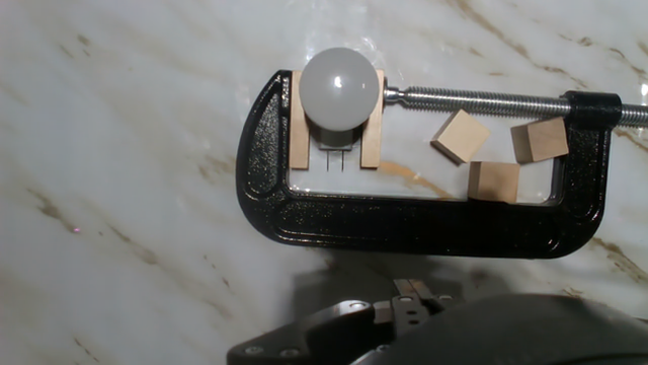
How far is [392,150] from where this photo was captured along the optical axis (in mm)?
381

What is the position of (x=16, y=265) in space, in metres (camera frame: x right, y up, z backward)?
(-0.267, -0.068, -0.390)

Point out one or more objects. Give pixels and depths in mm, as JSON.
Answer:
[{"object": "black C-clamp", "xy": [406, 219], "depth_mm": 371}, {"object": "light bulb", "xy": [340, 85], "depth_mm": 270}]

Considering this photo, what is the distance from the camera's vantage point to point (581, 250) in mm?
386

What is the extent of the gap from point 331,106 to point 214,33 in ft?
0.525

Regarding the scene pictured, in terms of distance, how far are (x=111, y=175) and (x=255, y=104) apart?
13.8 cm

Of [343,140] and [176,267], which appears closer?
[343,140]

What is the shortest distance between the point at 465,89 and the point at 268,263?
218 millimetres

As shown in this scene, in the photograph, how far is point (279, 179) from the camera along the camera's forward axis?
14.43 inches

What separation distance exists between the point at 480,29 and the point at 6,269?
44.4 centimetres

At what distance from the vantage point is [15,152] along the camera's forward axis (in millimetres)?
383

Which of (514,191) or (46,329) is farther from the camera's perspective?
(46,329)

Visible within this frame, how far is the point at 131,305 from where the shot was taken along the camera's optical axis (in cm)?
39.2

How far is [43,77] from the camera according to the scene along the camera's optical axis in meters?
0.378

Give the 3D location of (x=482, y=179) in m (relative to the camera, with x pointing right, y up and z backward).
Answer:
(0.117, 0.003, -0.353)

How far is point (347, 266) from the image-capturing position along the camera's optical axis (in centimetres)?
38.8

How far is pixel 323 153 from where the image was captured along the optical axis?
1.240 feet
